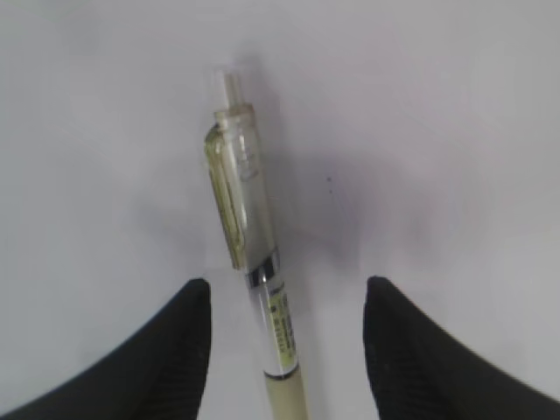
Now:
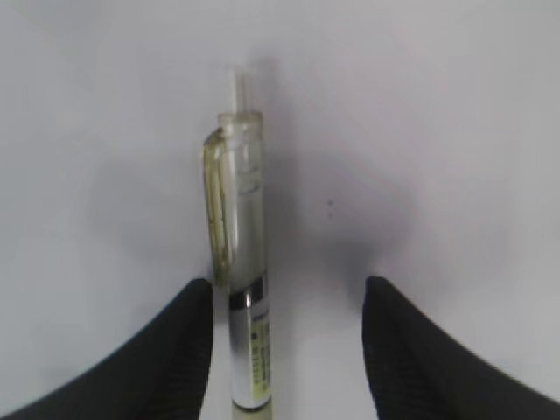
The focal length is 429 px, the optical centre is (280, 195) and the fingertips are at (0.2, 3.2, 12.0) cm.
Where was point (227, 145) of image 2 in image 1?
[224, 138]
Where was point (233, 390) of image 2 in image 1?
[262, 360]
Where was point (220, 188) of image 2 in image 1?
[226, 180]
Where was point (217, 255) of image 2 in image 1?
[231, 240]
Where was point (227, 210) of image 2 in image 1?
[234, 199]
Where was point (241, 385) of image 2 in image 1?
[268, 355]
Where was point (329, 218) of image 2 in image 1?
[331, 193]
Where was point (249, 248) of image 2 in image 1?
[257, 231]
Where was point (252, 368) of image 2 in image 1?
[276, 338]
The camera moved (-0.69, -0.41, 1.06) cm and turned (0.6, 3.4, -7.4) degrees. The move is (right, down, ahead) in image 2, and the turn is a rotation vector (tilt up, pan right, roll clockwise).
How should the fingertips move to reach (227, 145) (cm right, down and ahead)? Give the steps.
Same point in image 1: (224, 138)
Lens distortion: small
With the camera's turn undone = (224, 138) rotated by (-0.6, -3.4, 7.4) degrees = (206, 134)
Shift in x = 206 − 227 = -21 px
Pixels from centre = 206 − 280 = -74 px
Depth = (focal length × move right − pixels from centre × move ahead) ÷ shift = (429 × (-0.69) − (-74) × 1.06) ÷ (-21) = (-296.01 − (-78.44)) ÷ (-21) = -217.57 ÷ (-21) = 10.4 cm
Right of the camera = (x − centre x) × depth ÷ focal length = (227 − 280) × 10.4 ÷ 429 = -1.3 cm
Down from the camera = (y − centre y) × depth ÷ focal length = (145 − 195) × 10.4 ÷ 429 = -1.2 cm
From the fingertips = (right, down, depth) − fingertips = (-1.3, -1.2, 10.4) − (0.2, 3.2, 12.0) = (-1.5, -4.4, -1.6) cm
Would the fingertips close on that exact spot? no
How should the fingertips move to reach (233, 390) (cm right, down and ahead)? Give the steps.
Same point in image 1: (262, 360)
Lens distortion: small
With the camera's turn undone = (262, 360) rotated by (-0.6, -3.4, 7.4) degrees = (215, 361)
Shift in y = 361 − 390 = -29 px
Pixels from centre = 361 − 195 = 166 px
Depth = (focal length × move down − pixels from centre × move ahead) ÷ shift = (429 × (-0.41) − 166 × 1.06) ÷ (-29) = (-175.89 − 175.96) ÷ (-29) = -351.85 ÷ (-29) = 12.1 cm
Right of the camera = (x − centre x) × depth ÷ focal length = (233 − 280) × 12.1 ÷ 429 = -1.3 cm
Down from the camera = (y − centre y) × depth ÷ focal length = (390 − 195) × 12.1 ÷ 429 = 5.5 cm
From the fingertips = (right, down, depth) − fingertips = (-1.3, 5.5, 12.1) − (0.2, 3.2, 12.0) = (-1.5, 2.3, 0.1) cm
Would the fingertips close on that exact spot? no
